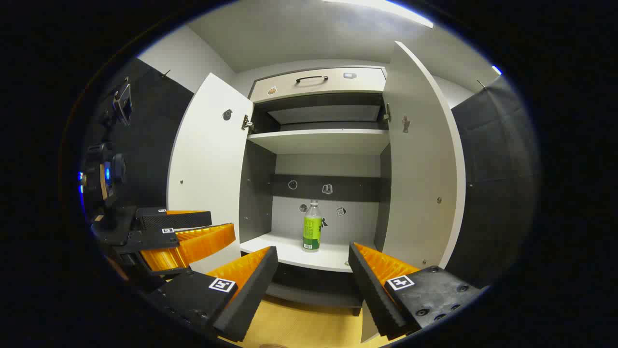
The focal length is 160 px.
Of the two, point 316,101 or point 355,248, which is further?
point 316,101

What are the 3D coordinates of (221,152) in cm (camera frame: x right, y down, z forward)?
(-26.1, -8.6, 39.6)

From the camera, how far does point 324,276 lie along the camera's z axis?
2.002ft

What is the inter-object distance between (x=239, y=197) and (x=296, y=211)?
29.2 centimetres

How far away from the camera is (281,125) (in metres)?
0.785

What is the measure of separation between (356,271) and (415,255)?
0.146m

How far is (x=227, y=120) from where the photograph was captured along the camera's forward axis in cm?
40.0

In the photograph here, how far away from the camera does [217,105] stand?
0.347 meters

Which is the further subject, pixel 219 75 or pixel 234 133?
pixel 219 75

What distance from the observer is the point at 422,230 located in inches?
6.77

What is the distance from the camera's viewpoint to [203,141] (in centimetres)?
32.6

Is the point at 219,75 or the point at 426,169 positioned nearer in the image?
the point at 426,169

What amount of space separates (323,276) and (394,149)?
0.702m

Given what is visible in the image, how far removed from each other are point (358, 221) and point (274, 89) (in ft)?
2.305

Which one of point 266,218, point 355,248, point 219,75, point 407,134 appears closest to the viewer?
point 355,248

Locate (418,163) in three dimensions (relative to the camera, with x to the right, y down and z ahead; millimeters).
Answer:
(179, -27, 207)

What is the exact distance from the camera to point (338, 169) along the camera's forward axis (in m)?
0.673

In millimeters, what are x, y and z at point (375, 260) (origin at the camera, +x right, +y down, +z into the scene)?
(53, 76, 100)

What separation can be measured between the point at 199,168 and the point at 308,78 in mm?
502

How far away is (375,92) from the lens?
0.398m

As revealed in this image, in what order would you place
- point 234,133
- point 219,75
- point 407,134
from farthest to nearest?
point 219,75, point 234,133, point 407,134

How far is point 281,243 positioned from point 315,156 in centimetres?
45.6

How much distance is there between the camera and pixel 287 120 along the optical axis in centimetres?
73.1
